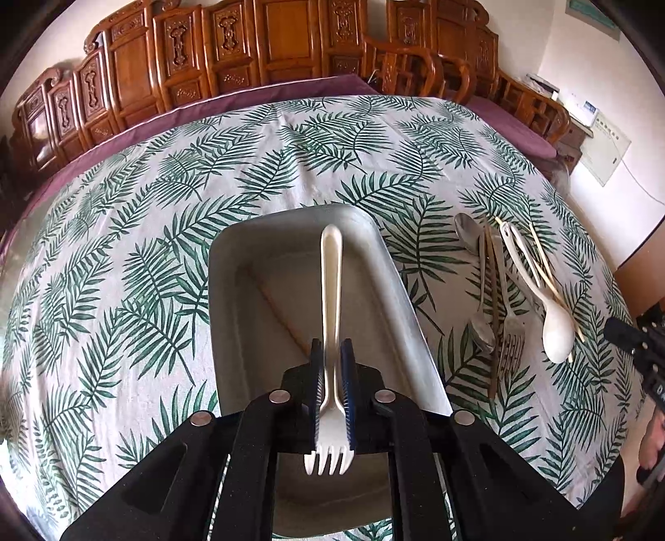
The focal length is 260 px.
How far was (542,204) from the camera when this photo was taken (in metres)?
0.304

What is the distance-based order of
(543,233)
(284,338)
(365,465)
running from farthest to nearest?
(543,233) > (284,338) > (365,465)

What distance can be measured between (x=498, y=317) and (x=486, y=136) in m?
0.438

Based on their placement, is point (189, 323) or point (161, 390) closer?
point (161, 390)

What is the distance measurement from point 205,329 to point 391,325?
0.495 ft

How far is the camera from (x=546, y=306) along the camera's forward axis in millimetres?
194

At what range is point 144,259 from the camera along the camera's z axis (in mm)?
220

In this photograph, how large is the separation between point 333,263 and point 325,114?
1.273 ft

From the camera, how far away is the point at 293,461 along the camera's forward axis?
0.470 feet

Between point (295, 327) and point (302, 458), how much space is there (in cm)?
9.9

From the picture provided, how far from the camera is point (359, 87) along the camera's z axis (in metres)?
0.758

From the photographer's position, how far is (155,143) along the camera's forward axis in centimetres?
36.0

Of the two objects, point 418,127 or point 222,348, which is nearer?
point 222,348

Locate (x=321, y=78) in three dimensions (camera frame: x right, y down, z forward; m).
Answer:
(-0.045, -0.867, 0.825)

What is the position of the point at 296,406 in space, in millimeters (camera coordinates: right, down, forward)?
(-12, 41, 77)

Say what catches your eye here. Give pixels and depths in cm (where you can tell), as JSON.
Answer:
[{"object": "white spoon", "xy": [555, 329]}, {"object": "wooden chopstick", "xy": [277, 310], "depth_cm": 19.9}, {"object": "palm-leaf tablecloth", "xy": [166, 250], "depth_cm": 22.7}, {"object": "grey metal tray", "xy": [399, 283], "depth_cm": 15.7}, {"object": "metal fork", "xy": [512, 337], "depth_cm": 17.7}, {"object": "white plastic fork", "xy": [331, 300], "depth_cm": 12.7}]

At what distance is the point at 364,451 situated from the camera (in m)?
0.065

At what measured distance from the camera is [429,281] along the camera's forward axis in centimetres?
22.0
